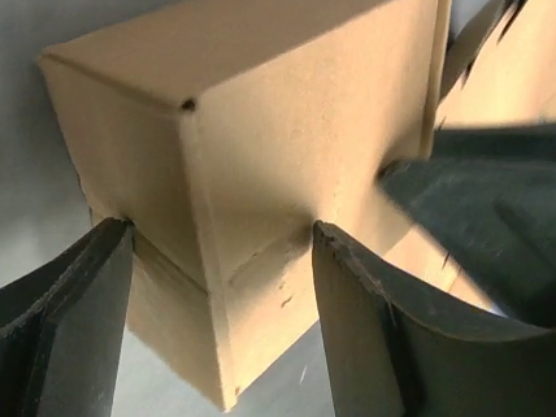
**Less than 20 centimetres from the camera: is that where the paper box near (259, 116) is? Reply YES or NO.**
YES

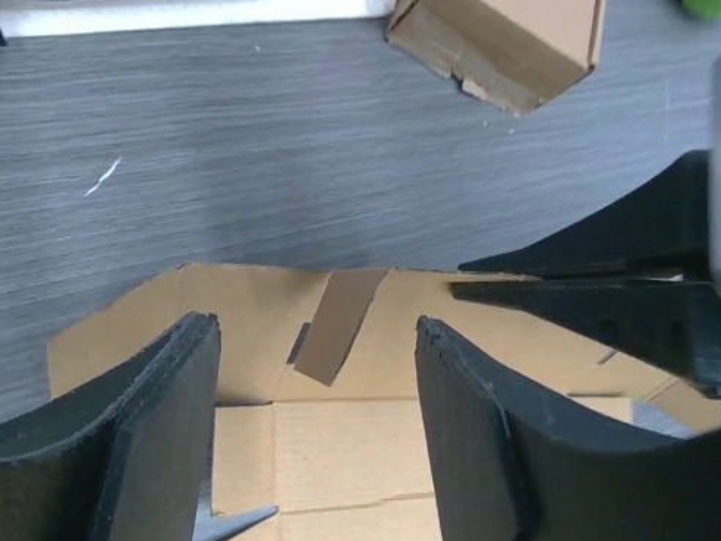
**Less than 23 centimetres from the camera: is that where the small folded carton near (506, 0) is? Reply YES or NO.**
NO

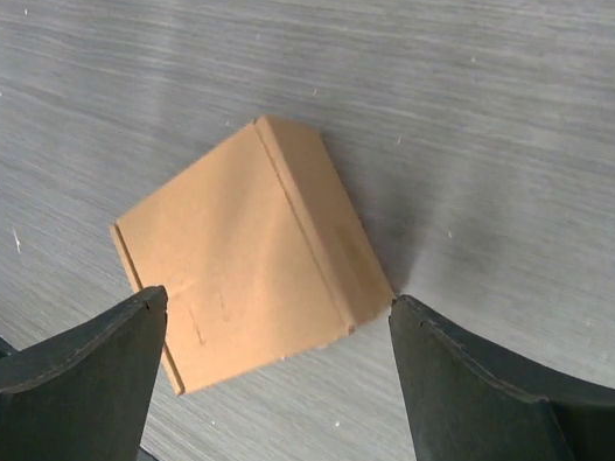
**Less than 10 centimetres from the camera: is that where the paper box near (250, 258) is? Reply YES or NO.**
NO

